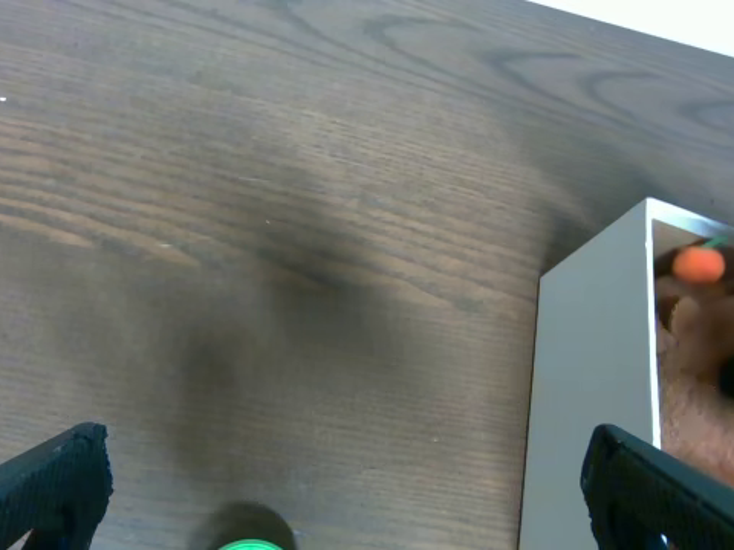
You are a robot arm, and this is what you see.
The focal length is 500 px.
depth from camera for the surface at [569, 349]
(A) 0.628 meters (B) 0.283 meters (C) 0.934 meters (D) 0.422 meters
(B) 0.283 meters
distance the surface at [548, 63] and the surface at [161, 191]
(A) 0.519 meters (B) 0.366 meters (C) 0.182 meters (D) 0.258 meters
(B) 0.366 meters
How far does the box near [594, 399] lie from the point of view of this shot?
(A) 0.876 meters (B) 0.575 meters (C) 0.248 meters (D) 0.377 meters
(C) 0.248 meters
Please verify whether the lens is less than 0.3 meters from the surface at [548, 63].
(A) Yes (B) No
(B) No
